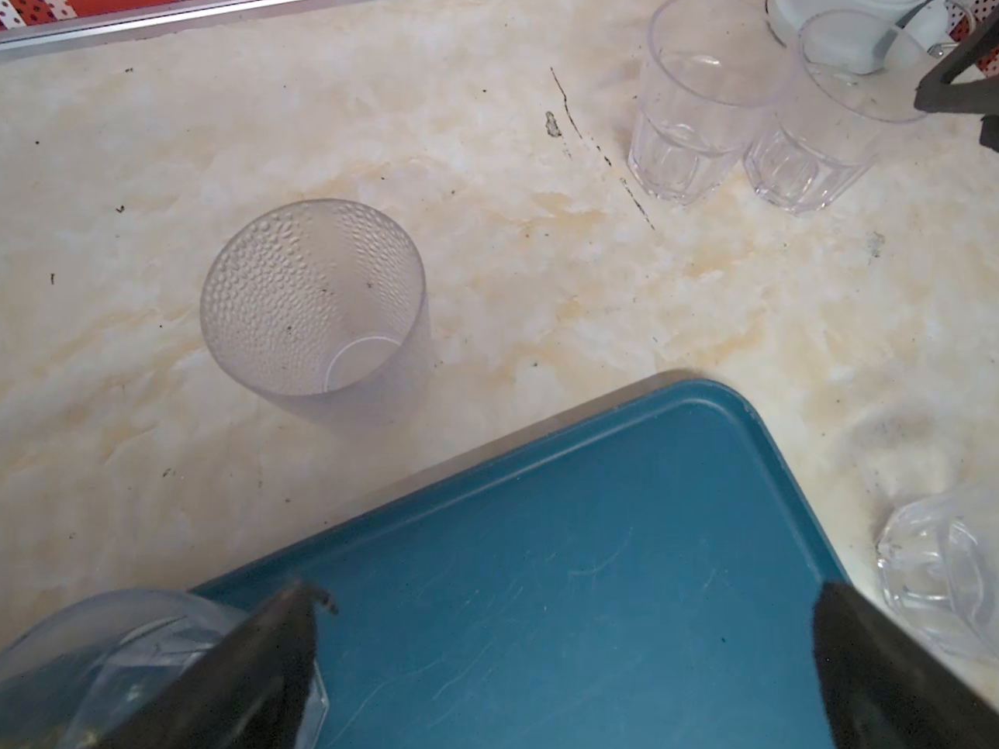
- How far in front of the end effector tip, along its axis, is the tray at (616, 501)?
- 136 millimetres
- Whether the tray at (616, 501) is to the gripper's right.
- yes
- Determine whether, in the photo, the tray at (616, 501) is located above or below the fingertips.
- above
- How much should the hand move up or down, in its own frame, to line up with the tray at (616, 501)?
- 111 millimetres down
